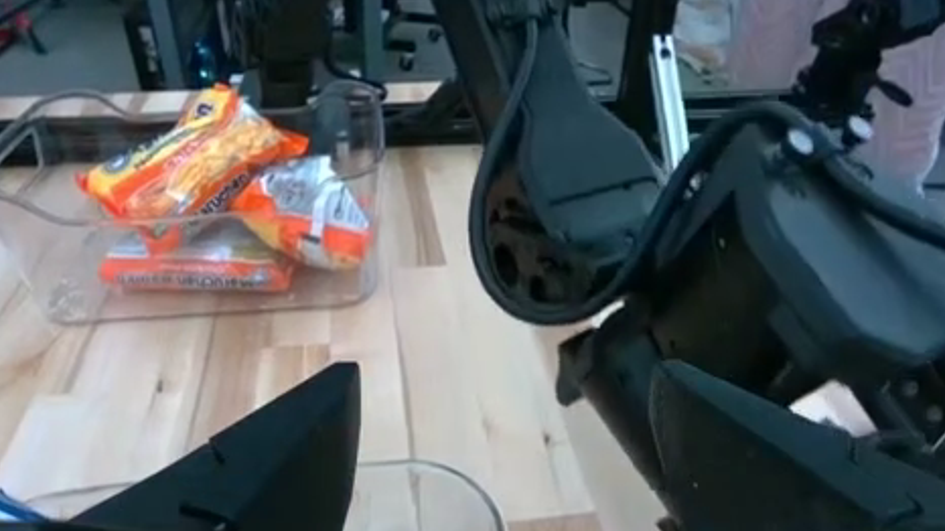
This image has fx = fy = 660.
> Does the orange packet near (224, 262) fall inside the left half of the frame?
yes
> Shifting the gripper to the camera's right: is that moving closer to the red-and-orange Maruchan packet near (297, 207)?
no
